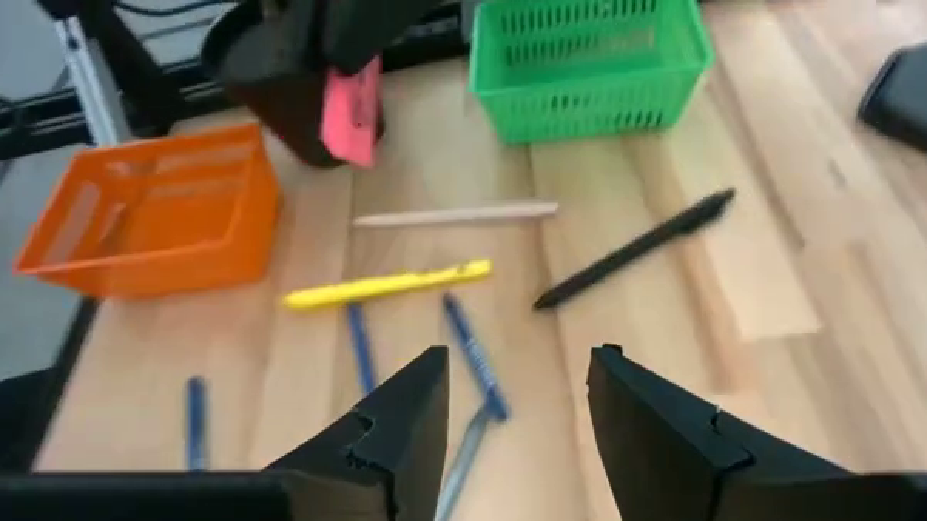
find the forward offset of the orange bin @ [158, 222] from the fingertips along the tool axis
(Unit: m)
0.296 m
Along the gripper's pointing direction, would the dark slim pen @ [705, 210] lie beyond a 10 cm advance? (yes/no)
yes
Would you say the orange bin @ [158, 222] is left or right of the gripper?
left
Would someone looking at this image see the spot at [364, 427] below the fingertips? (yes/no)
yes
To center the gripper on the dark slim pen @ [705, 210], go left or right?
right
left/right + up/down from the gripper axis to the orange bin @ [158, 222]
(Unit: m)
0.269 m left / 0.042 m down
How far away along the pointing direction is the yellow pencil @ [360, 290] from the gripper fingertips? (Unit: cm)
20.2 cm
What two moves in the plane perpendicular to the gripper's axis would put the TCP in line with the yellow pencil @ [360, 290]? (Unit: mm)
86 mm left / 64 mm down
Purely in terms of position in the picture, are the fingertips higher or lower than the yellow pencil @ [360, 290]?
lower
